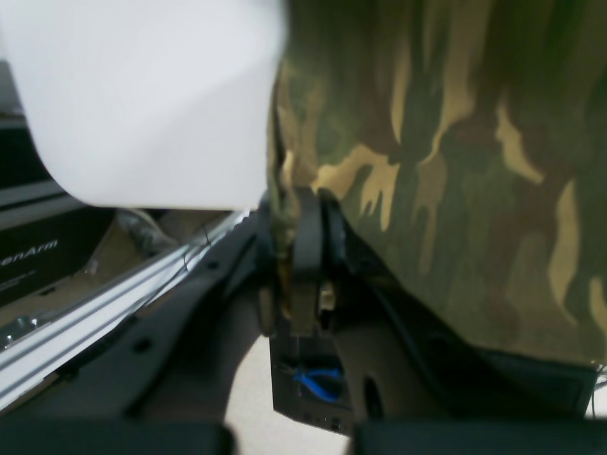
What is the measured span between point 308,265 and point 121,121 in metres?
0.220

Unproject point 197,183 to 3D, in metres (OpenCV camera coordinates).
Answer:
(-0.072, -0.030, 0.233)

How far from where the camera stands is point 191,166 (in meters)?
0.231

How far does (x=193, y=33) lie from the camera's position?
0.203 meters

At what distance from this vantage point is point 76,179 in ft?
0.874

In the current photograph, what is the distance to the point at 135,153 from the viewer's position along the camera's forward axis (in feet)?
0.806

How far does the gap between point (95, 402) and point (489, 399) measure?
59mm

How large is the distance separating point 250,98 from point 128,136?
4.16 inches

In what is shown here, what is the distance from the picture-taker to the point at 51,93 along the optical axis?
0.835 feet

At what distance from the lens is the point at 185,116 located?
223mm

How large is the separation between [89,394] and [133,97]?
0.763 ft

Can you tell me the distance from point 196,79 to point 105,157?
10.1cm

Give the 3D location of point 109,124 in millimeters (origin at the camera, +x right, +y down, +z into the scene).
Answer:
(-141, -75, 247)

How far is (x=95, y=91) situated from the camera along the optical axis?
24.3 centimetres

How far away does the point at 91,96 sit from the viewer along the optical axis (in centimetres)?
24.4

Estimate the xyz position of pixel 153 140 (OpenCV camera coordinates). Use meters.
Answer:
(-0.104, -0.061, 0.238)

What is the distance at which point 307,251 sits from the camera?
0.089 meters
